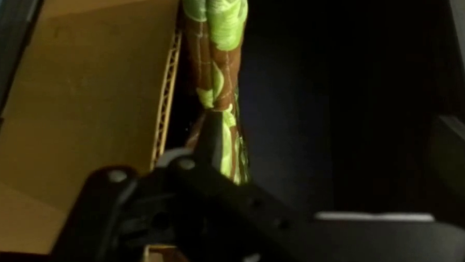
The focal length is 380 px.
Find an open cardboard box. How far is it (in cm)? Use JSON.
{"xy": [81, 93], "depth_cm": 25.3}
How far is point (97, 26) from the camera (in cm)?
27.0
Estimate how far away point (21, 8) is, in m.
0.302
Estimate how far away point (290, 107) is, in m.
0.694
